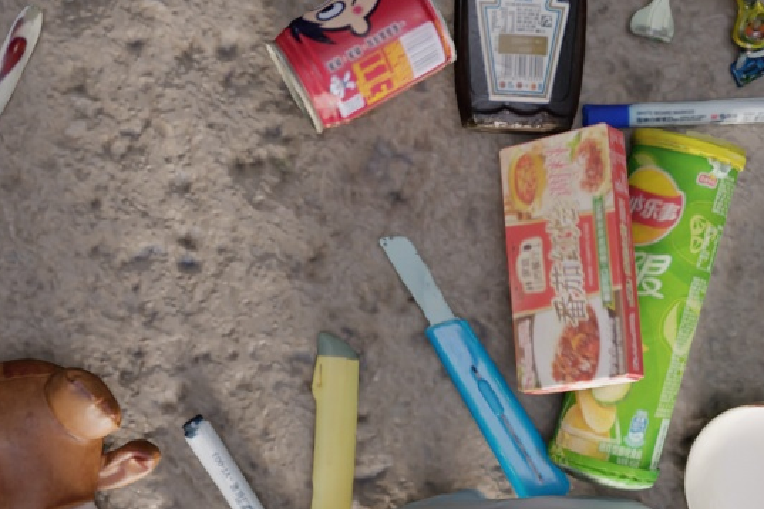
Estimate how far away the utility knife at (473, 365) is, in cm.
82.2
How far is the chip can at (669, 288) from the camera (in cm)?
80.7
